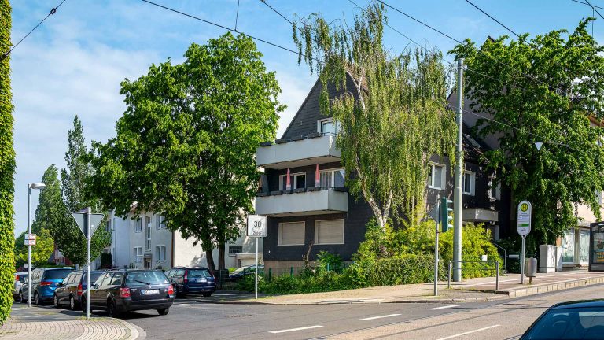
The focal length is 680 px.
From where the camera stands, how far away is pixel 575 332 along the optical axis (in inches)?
270

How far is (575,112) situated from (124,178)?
78.4 feet

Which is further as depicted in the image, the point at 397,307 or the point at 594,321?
the point at 397,307

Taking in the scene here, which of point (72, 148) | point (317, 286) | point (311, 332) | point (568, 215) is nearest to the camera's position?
point (311, 332)

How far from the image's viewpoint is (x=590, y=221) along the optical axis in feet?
141

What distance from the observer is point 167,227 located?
39531 mm

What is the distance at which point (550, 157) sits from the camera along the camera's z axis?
3425 cm

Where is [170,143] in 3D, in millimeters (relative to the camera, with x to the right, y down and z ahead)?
(-7087, -1417, 36469)

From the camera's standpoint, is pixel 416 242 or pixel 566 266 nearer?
pixel 416 242

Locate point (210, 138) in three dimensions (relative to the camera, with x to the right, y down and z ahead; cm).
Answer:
(-509, -173, 3766)

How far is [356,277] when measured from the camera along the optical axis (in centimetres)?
2819

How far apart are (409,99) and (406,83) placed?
2.53 feet

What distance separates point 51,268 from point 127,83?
1132 cm

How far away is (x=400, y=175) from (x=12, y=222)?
17.5 metres

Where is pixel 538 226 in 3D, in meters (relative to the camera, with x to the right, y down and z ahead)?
(12.17, 2.90, 34.91)

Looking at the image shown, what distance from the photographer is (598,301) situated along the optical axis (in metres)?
7.29

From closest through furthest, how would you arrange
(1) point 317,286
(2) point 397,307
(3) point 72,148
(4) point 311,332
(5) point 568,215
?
(4) point 311,332 < (2) point 397,307 < (1) point 317,286 < (5) point 568,215 < (3) point 72,148

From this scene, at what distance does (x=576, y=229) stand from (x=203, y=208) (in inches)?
905

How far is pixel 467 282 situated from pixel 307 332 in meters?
13.8

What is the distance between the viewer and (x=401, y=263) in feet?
92.2

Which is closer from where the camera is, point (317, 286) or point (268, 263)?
point (317, 286)

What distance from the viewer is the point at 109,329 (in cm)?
1722

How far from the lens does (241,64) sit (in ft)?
129
